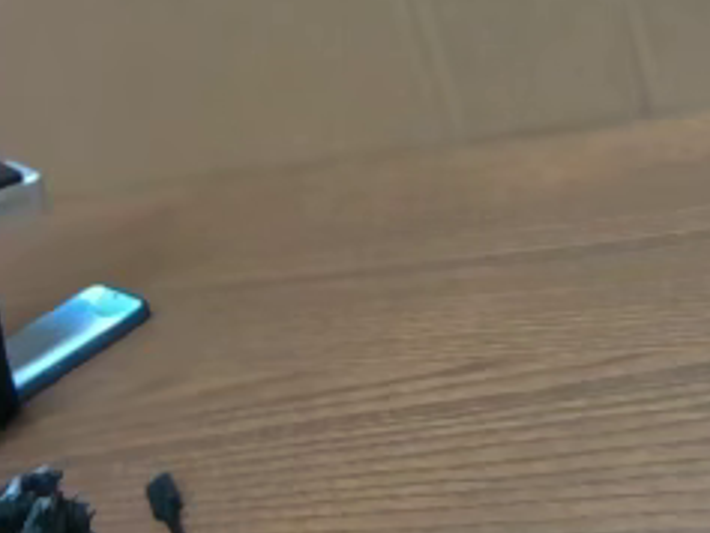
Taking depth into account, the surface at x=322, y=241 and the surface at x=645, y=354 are 27.2 cm apart.
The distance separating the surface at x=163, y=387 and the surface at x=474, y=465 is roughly 20.8 cm.
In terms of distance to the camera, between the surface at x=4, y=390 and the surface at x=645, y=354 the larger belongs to the surface at x=4, y=390.
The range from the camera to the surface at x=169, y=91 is 79.6 cm.
